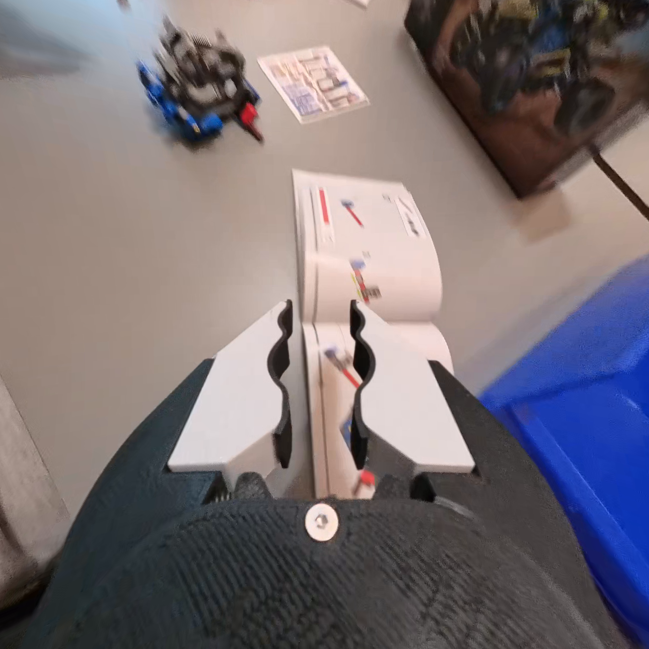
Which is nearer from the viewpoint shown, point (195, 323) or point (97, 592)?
point (97, 592)

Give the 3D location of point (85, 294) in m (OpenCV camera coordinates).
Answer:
(-0.153, -0.020, 0.177)

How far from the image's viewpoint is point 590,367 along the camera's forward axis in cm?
13.4

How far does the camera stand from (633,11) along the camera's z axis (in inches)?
7.46

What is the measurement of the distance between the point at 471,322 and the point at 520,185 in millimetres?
165

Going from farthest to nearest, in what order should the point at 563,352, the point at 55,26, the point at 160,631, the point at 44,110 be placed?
the point at 55,26 → the point at 44,110 → the point at 563,352 → the point at 160,631

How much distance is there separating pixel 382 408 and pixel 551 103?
1.047 ft

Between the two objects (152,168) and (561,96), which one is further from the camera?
(561,96)

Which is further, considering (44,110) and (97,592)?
(44,110)

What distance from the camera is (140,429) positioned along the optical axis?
0.070 meters

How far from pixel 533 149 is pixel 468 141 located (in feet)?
0.216

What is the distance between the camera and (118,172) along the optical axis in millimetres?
206

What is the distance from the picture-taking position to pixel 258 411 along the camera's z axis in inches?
2.92

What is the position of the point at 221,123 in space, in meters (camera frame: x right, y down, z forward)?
(-0.084, -0.164, 0.228)

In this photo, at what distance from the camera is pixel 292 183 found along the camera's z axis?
0.781 ft

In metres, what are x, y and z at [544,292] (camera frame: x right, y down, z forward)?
(0.204, -0.030, 0.263)

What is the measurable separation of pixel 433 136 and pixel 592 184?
202 mm

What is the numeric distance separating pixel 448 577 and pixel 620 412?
0.298 metres

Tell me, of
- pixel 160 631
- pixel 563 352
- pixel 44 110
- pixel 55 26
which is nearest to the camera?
pixel 160 631

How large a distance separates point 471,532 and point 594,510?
0.171m

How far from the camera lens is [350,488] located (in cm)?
17.5

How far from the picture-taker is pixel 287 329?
125 millimetres

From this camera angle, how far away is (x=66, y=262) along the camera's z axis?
0.179 meters
